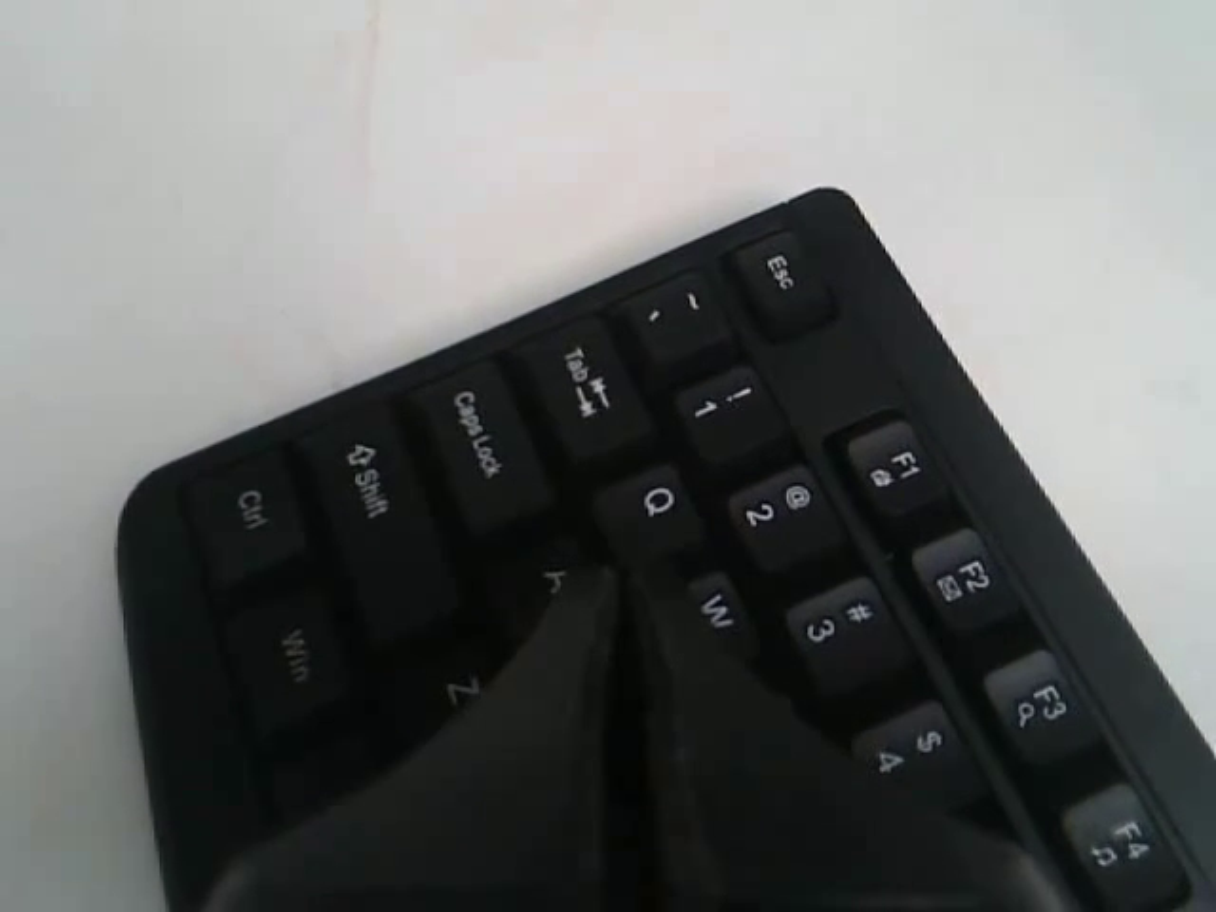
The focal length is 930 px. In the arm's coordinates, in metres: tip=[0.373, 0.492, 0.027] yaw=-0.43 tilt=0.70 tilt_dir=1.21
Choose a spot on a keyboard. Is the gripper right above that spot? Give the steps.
Keyboard: at (475, 437)
Going straight down, the gripper lands at: (625, 697)
Gap right in the image: about -0.025 m
Gap up in the image: about 0.039 m
Image right, in the arm's axes = (cos(yaw), sin(yaw)) = (cos(-0.43), sin(-0.43)) = (0.909, -0.417)
Image up, in the arm's axes = (-sin(yaw), cos(yaw)) = (0.417, 0.909)
Move = gap right * image right + gap up * image up = -0.025 * (0.909, -0.417) + 0.039 * (0.417, 0.909) = (-0.006, 0.046) m
Target = tip + move = (0.373, 0.492) + (-0.006, 0.046) = (0.367, 0.538) m
Distance to move = sqrt((-0.006)^2 + 0.046^2) = 0.046 m
Lined up (within 0.02 m)? 0.046 >= 0.02, so no
